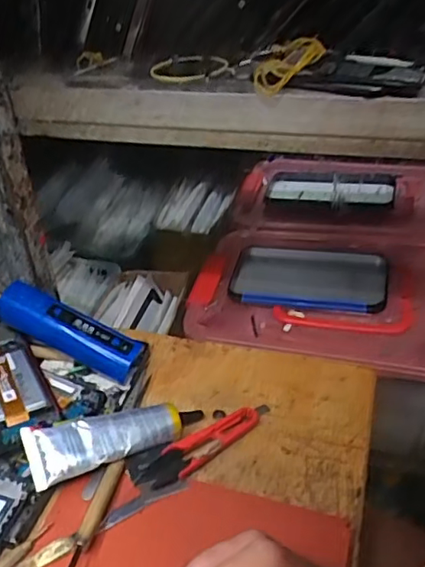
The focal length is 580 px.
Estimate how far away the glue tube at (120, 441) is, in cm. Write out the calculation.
Opposite edges: (28, 463), (203, 412)
True size across the view ≈ 13.9 cm
Size in the image = √((203 − 28)² + (463 − 412)²) = 182 px
Distance = focal length × true size ÷ size in the image = 580 × 13.9 ÷ 182 = 44.3 cm
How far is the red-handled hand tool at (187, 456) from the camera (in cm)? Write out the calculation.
Opposite edges: (128, 473), (268, 410)
True size across the view ≈ 11.8 cm
Size in the image = √((268 − 128)² + (473 − 410)²) = 154 px
Distance = focal length × true size ÷ size in the image = 580 × 11.8 ÷ 154 = 44.4 cm
